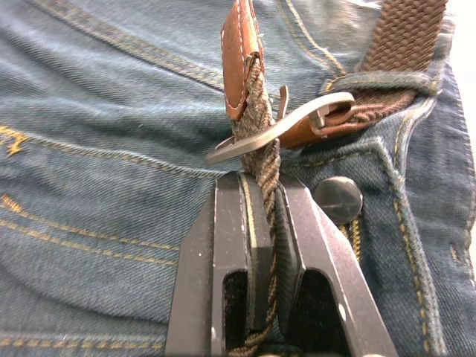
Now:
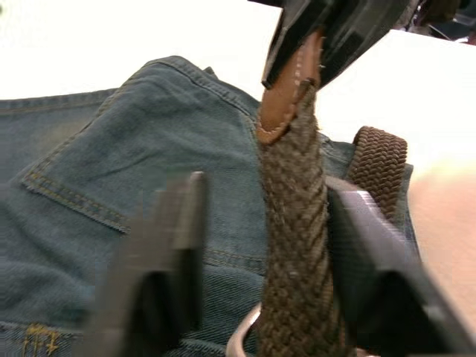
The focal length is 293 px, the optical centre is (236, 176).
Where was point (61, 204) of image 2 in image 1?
[39, 9]
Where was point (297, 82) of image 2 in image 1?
moved
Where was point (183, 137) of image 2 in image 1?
out of view
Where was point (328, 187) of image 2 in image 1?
on the gripper
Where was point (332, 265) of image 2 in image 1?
on the gripper
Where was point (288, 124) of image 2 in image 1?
moved
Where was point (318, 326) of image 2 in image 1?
on the gripper
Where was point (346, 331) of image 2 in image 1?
on the gripper
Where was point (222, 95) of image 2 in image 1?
out of view
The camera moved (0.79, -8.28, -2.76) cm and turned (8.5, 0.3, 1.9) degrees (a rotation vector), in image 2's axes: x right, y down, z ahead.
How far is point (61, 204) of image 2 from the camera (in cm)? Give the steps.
In image 1: (39, 9)
Lens distortion: small
With the camera's turn undone = (39, 9) rotated by (-8.5, -0.3, -1.9) degrees = (46, 68)
Parallax in y = 68 - 204 = -136 px
Pixels from centre = 68 - 176 = -108 px
Depth = (focal length × move down - pixels from centre × move ahead) / parallax = (293 × (-8.28) - (-108) × (-2.76)) / (-136) = (-2426.04 - 298.08) / (-136) = -2724.12 / (-136) = 20.0 cm
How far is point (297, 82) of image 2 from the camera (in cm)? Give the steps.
In image 1: it moved, so can't triangulate
Depth ≈ 7.6 cm
